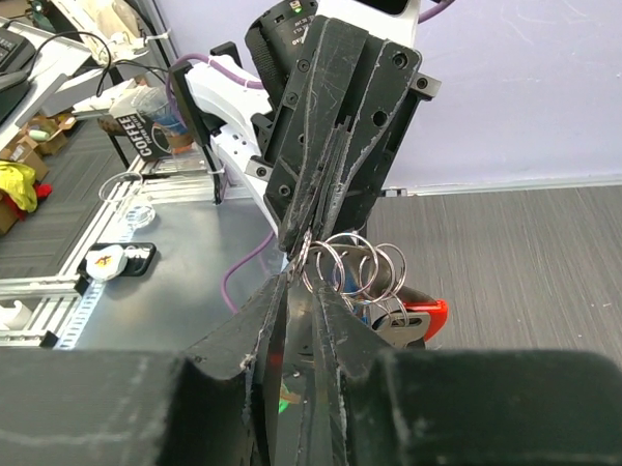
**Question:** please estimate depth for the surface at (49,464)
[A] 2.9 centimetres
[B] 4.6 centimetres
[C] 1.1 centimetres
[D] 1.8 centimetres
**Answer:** A

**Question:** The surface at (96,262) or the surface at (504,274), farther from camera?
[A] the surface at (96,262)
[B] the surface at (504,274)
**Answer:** A

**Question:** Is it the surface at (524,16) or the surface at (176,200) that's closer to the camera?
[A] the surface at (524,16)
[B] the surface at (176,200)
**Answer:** A

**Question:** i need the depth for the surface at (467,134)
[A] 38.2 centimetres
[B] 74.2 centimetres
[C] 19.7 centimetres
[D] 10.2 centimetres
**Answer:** B

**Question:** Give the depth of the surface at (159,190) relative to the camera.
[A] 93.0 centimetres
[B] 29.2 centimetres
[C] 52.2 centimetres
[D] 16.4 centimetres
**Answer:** A

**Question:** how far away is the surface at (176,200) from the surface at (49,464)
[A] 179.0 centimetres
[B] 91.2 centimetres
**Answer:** B

